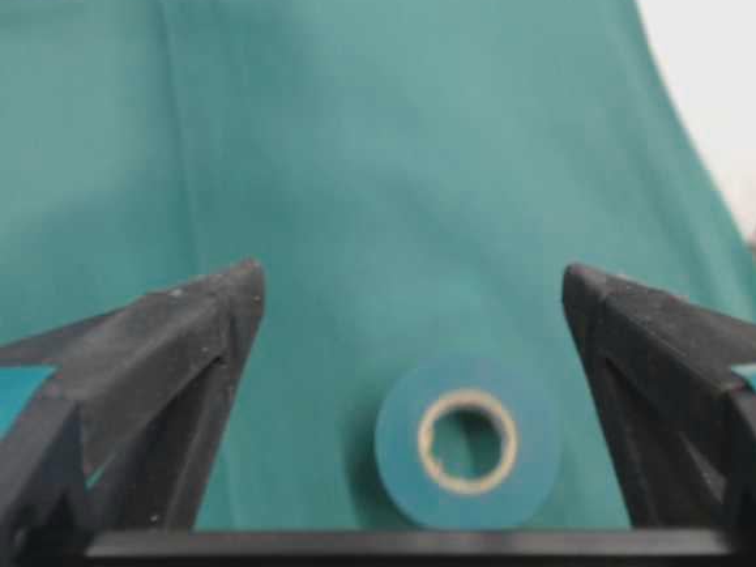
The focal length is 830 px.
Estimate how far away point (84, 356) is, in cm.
10.6
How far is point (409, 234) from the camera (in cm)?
36.6
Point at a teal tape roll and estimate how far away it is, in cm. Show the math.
Position in the image: (436, 498)
Edge pixels: (375, 444), (560, 444)
Size in the image = 560 - 375 = 185 px
Physical size ~ 7.1 cm
Distance = focal length * physical size / size in the image = 830 * 7.1 / 185 = 31.9 cm
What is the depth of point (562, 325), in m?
0.354
